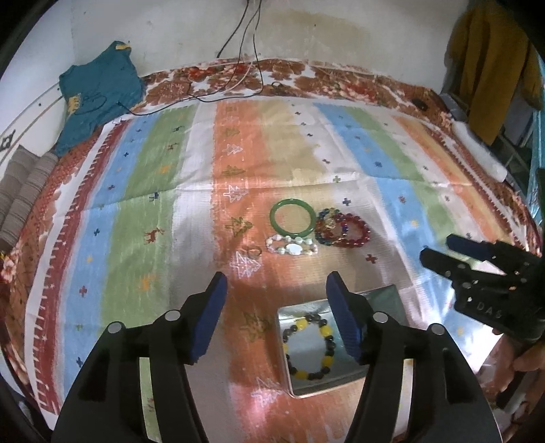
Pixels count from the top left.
Question: Would you say the point at (200, 109) sits under 30 centimeters away from the camera?
A: No
B: Yes
Answer: A

Question: What's the distance to the metal tin @ (385, 300) from the camera position?
A: 86 centimeters
B: 11 centimeters
C: 43 centimeters
D: 22 centimeters
Answer: D

Question: From where this photo was taken, how far away is the point at (397, 255)?
A: 30 centimeters
B: 57 centimeters
Answer: A

Question: Let me know the depth of the point at (344, 150).
A: 46 centimeters
B: 99 centimeters
Answer: A

Question: In terms of distance to the camera, which is greater: the point at (211, 64) or the point at (427, 280)?
A: the point at (427, 280)
B: the point at (211, 64)
Answer: B

Question: Depth of the point at (267, 77) from the viewer?
A: 112 centimeters
B: 68 centimeters
C: 42 centimeters
Answer: B

Question: I want to know how far the point at (193, 192) is from the camera.
A: 34 centimeters
B: 16 centimeters
Answer: A

